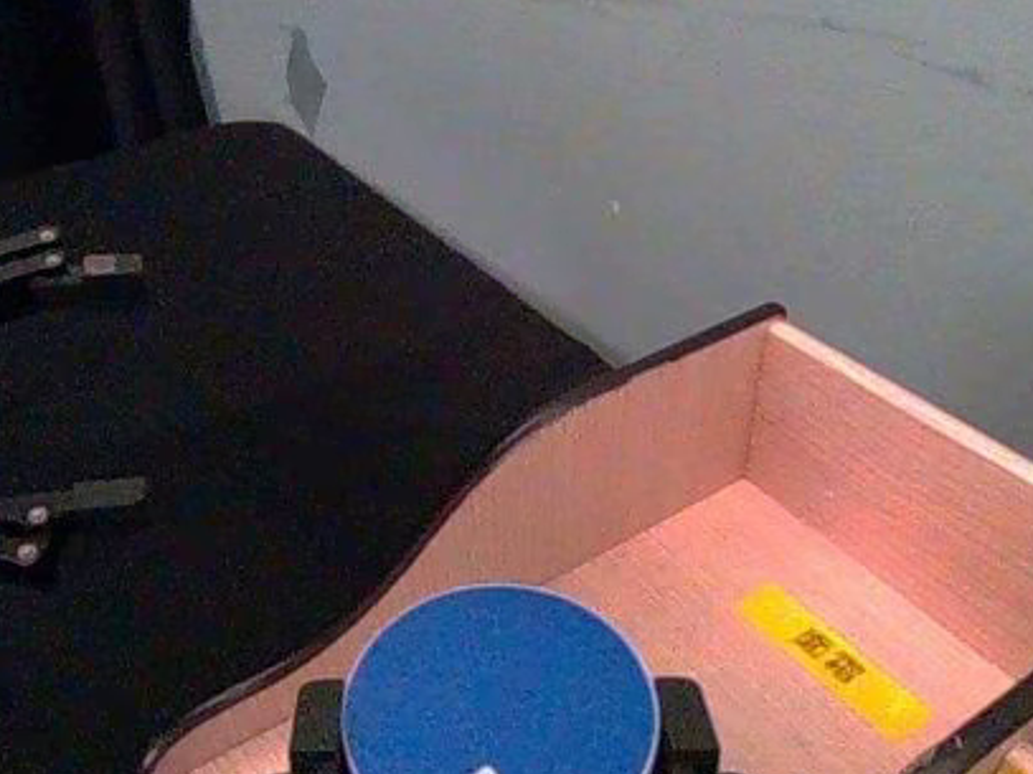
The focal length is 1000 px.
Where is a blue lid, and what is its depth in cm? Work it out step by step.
Pixel: (501, 706)
Opposite edges: (346, 750), (654, 689)
Apparent span = sqrt((654 - 346)^2 + (750 - 689)^2) = 314 px
Real span: about 4.7 cm
Depth = focal length * real span / apparent span = 1000 * 4.7 / 314 = 15.0 cm
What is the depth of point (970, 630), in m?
0.24
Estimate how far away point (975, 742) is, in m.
0.17
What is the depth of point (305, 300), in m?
0.55
